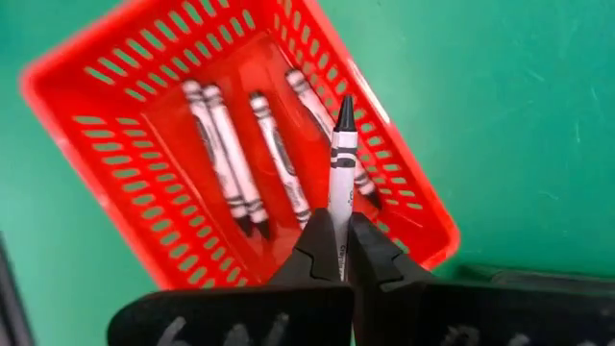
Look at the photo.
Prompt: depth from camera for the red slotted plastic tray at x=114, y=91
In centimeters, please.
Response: 14.9 cm

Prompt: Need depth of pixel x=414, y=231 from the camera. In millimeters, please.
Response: 145 mm

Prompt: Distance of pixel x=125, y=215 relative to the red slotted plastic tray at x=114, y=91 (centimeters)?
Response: 6.5 cm

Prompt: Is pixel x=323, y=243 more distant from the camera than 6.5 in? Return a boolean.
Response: False

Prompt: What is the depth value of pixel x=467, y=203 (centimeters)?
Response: 17.6 cm

